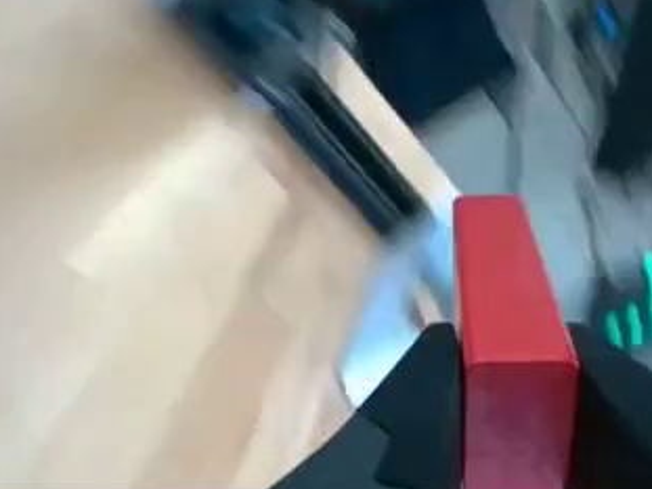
What is the direct line distance between point x=193, y=223 and the red block located at x=510, y=389? Reply in plain English.

39.6 cm

How far would I have to move to get from point x=135, y=105 to point x=432, y=189 in a straight line? Reply in plain English.

Around 37.5 cm.

Where along the depth axis is the red block located at x=510, y=389, counting from the camera? Reply in plain English.

Its depth is about 8.6 cm.

In three-dimensional space, how far apart are point x=380, y=114 and point x=135, y=187? Reply in plain English.

That's roughly 35.8 cm.

If you measured from the camera, would point x=34, y=91 or point x=380, y=114 be closer? Reply in plain English.

I'd say point x=34, y=91.

How far into the scene is point x=135, y=187, counting from the camera? Reply in plain English.

Depth: 43.9 cm.

Estimate depth: point x=135, y=105. Reply in plain English.

46.9 cm.

